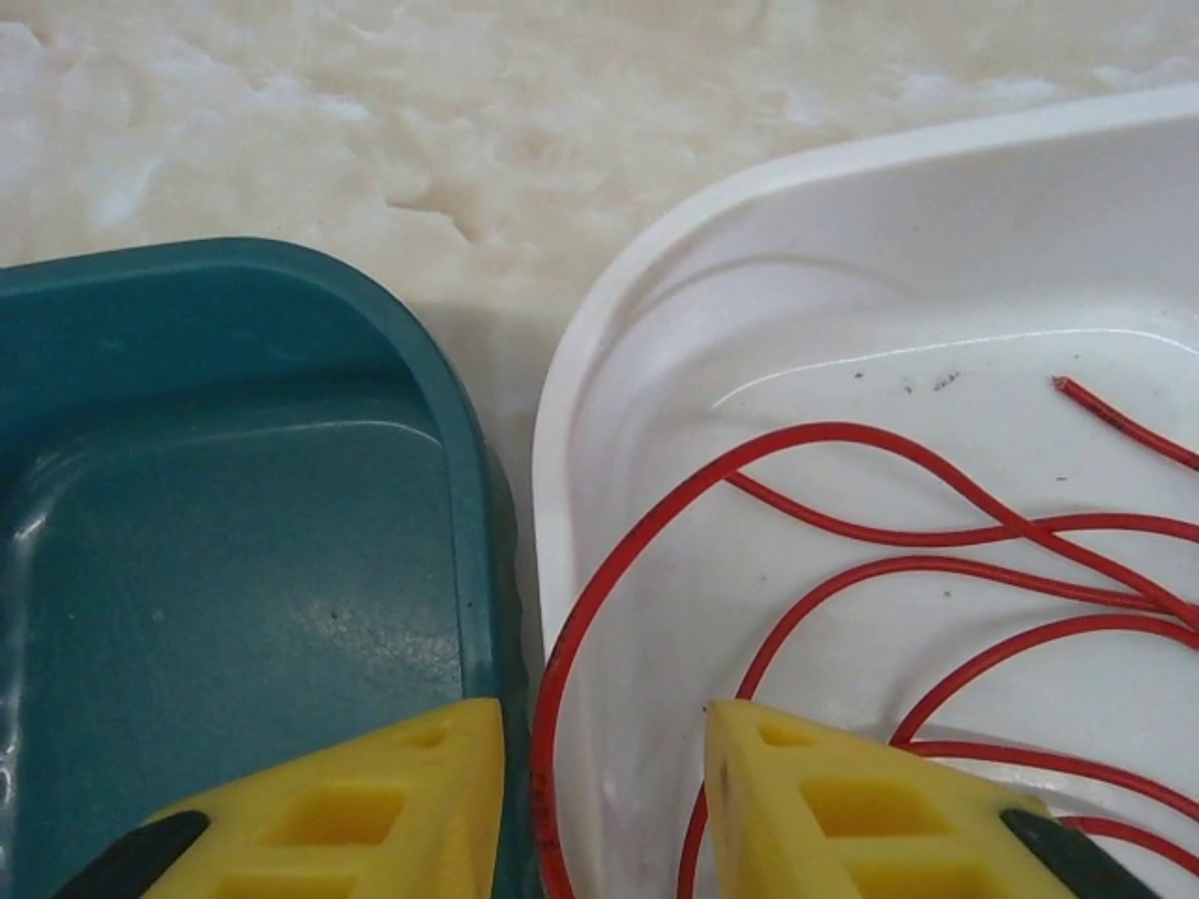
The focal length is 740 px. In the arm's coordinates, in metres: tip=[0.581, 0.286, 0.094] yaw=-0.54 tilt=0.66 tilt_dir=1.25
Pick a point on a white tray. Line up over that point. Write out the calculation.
White tray: pixel (619, 300)
Spot straight below the gripper: (654, 682)
Error right in the image ~ 0.001 m
Error up in the image ~ 0.062 m
Image right, in the arm's axes = (cos(yaw), sin(yaw)) = (cos(-0.54), sin(-0.54)) = (0.858, -0.514)
Image up, in the arm's axes = (-sin(yaw), cos(yaw)) = (0.514, 0.858)
Move = error right * image right + error up * image up = 0.001 * (0.858, -0.514) + 0.062 * (0.514, 0.858) = (0.033, 0.053) m
New position = tip + move = (0.581, 0.286) + (0.033, 0.053) = (0.614, 0.339) m
Distance to move = sqrt(0.033**2 + 0.053**2) = 0.062 m
Lined up before the move (within 0.02 m)? 0.062 >= 0.02, so no
